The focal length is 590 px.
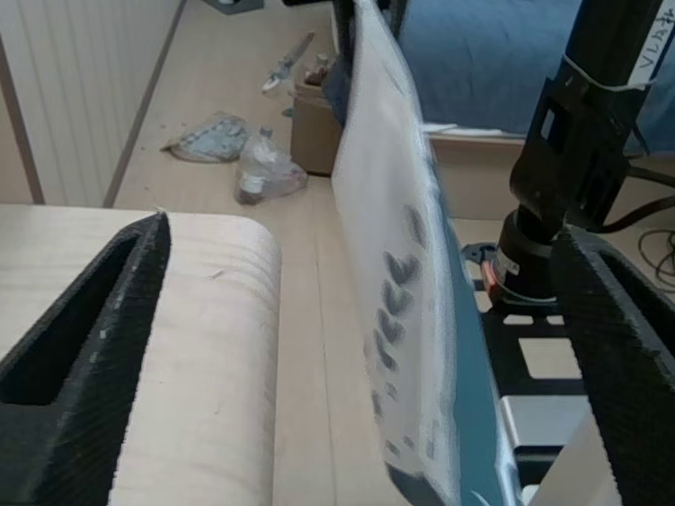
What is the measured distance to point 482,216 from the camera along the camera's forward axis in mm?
1656

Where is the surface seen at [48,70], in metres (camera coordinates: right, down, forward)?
(-0.584, -0.369, 1.161)

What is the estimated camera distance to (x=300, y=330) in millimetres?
1345

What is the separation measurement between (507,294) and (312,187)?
1.179m

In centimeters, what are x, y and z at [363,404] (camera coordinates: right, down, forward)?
(5.3, 31.2, 120.1)

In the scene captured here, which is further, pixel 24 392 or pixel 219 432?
pixel 219 432

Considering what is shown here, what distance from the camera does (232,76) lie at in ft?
7.291

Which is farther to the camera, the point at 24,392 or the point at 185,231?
the point at 185,231

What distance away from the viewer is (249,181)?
1646 mm

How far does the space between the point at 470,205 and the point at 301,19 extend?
151.5 cm

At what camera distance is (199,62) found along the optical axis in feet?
7.513

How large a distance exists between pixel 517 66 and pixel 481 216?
0.439 m

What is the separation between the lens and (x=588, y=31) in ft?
1.497

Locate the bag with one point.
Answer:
[412,301]

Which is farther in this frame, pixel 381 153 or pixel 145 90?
pixel 145 90

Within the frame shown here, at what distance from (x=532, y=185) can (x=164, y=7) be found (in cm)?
212.1

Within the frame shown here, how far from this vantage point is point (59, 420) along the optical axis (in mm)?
78

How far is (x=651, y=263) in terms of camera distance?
1606mm
